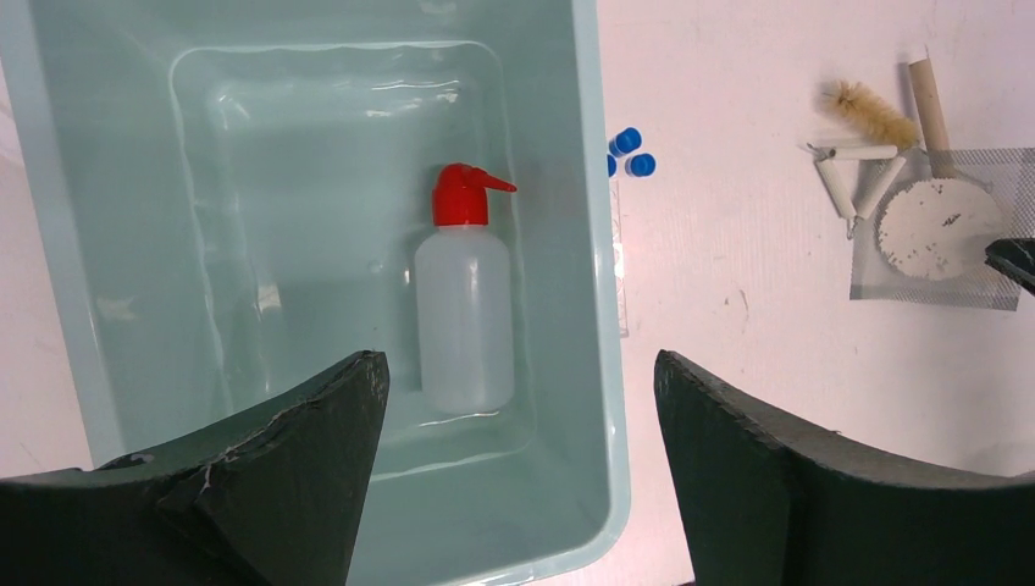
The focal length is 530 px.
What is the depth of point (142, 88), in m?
0.24
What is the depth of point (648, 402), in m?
0.41
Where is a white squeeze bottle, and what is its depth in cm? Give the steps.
Pixel: (465, 320)
Edge pixels: (464, 414), (465, 165)
Size in pixels = √((465 − 464)² + (414 − 165)²) = 249 px
True size ≈ 15.1 cm
Distance = focal length × true size ÷ size in pixels = 530 × 15.1 ÷ 249 = 32.1 cm
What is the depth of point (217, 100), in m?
0.32
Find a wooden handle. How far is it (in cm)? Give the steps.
Pixel: (922, 72)
Edge pixels: (918, 62), (944, 177)
Size in pixels = √((944 − 918)² + (177 − 62)²) = 118 px
True size ≈ 10.2 cm
Distance = focal length × true size ÷ size in pixels = 530 × 10.2 ÷ 118 = 45.8 cm
